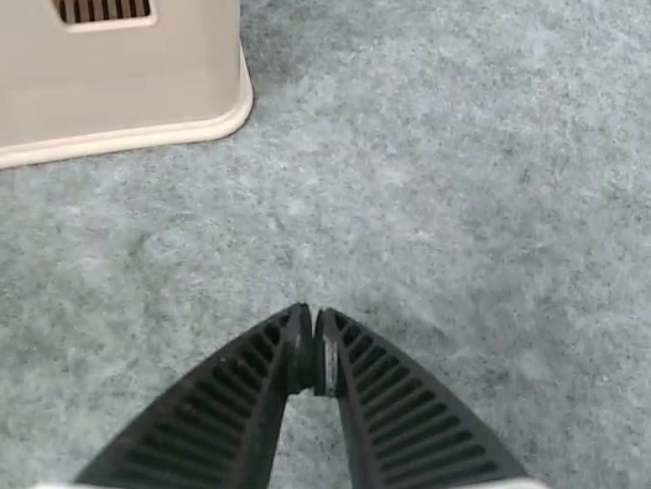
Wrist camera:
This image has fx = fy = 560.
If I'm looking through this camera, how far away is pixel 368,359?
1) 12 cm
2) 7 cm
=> 1
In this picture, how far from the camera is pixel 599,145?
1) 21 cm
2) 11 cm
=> 1
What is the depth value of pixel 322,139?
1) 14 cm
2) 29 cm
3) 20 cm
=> 3
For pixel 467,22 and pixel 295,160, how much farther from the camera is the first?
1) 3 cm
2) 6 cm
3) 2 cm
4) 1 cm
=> 1
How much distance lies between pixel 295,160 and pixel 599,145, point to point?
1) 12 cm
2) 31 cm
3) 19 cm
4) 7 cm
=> 1
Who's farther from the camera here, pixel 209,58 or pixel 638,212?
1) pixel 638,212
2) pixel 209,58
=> 1
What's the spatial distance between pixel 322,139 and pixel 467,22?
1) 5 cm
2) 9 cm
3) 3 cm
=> 2
